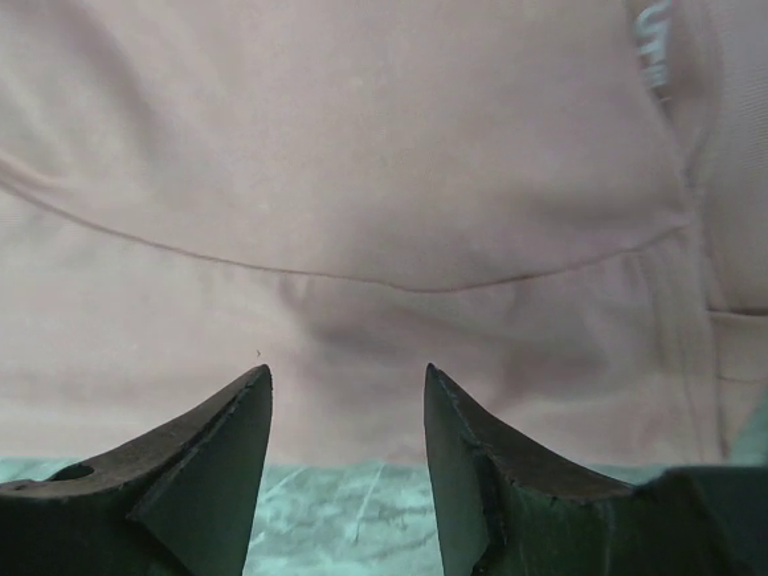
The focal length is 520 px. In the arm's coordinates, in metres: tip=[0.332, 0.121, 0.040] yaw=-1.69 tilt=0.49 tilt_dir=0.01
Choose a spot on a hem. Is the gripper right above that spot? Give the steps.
Hem: at (327, 397)
Going straight down, the gripper lands at: (355, 337)
Error right in the picture ≈ -0.010 m
Error up in the picture ≈ -0.024 m
Picture right, in the arm's axes = (cos(yaw), sin(yaw)) = (cos(-1.69), sin(-1.69)) = (-0.119, -0.993)
Picture up, in the arm's axes = (-sin(yaw), cos(yaw)) = (0.993, -0.119)
Move = error right × picture right + error up × picture up = -0.010 × (-0.119, -0.993) + (-0.024) × (0.993, -0.119) = (-0.023, 0.013) m
New position = tip + move = (0.332, 0.121) + (-0.023, 0.013) = (0.309, 0.134) m
Length of the move = √((-0.023)² + 0.013²) = 0.026 m
Lined up (within 0.02 m)? 0.026 ≥ 0.02, so no
